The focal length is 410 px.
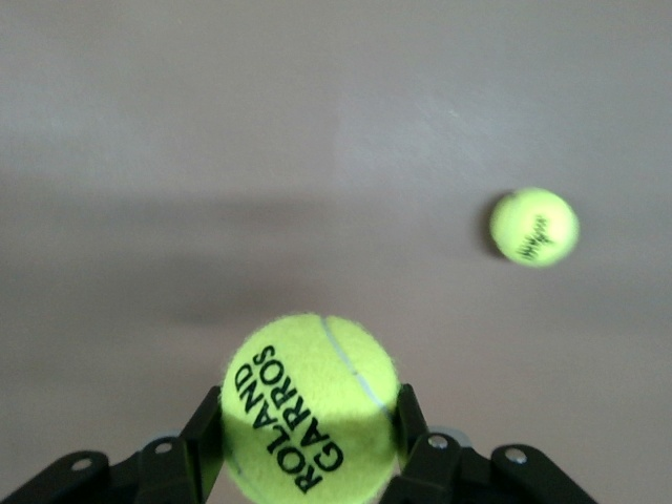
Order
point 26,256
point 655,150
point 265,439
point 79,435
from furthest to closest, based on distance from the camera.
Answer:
point 79,435
point 26,256
point 655,150
point 265,439

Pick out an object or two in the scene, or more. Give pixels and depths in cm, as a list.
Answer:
- tennis ball (312, 401): 12.3 cm

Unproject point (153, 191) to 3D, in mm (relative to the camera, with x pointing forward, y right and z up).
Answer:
(409, -187, 63)

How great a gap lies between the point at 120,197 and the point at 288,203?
0.173 meters

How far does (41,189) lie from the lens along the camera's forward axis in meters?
0.413

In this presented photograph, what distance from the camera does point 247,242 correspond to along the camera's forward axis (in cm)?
41.4

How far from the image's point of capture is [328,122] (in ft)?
1.280

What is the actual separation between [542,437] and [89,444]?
511 millimetres

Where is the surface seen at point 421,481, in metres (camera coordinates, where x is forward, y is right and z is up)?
(0.091, 0.019, -0.051)

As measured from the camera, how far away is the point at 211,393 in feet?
0.480

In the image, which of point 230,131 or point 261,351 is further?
point 230,131

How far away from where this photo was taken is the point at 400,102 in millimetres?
384

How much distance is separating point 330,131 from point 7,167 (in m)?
0.331

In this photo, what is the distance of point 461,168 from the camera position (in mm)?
394

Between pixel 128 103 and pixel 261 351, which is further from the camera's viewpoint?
pixel 128 103

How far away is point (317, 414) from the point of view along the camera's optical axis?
0.122 metres

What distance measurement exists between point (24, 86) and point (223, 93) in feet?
0.646

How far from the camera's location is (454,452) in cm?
10.8
